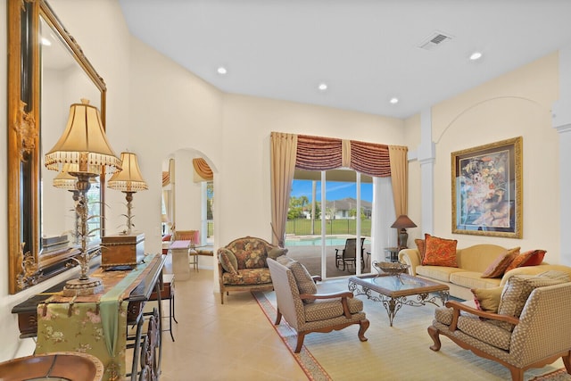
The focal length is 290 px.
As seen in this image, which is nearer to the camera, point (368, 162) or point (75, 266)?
point (75, 266)

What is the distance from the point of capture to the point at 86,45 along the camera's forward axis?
2.49m

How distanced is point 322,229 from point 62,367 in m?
5.41

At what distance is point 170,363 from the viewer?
281 cm

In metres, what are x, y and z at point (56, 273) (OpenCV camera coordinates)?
(-1.39, 0.50, 1.77)

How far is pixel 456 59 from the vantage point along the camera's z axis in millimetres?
4238

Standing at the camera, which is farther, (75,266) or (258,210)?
(258,210)

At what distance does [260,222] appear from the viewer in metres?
5.50

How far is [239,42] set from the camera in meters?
3.90

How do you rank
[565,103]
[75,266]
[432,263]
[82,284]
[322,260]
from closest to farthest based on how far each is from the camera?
1. [82,284]
2. [75,266]
3. [565,103]
4. [432,263]
5. [322,260]

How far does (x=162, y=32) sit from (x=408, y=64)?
352cm

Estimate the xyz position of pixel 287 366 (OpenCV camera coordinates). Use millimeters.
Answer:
(21, 1658, 2754)

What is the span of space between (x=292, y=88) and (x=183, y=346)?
4.29 m

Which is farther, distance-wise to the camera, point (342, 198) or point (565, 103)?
point (342, 198)

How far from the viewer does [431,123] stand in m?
5.98

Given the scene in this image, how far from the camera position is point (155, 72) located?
425 cm

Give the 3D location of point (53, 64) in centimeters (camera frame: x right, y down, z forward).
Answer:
(-144, -78, 181)

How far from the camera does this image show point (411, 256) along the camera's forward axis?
17.3 feet

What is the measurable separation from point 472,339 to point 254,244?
3.40 meters

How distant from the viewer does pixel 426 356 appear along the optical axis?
293 cm

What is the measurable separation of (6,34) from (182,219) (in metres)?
6.74

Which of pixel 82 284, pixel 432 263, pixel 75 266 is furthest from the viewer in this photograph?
pixel 432 263

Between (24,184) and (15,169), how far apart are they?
0.31ft
